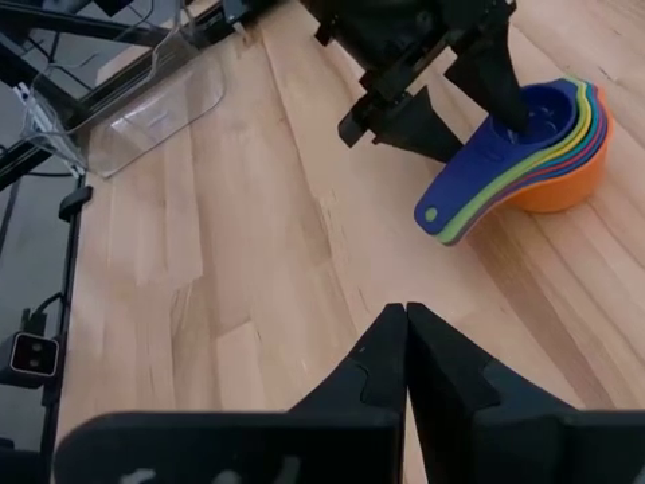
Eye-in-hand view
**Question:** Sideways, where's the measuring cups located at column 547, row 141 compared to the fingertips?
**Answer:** Right by 10.3 centimeters.

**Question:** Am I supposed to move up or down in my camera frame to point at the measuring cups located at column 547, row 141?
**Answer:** Up.

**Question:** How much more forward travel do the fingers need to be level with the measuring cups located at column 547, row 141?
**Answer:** 18.5 centimeters.

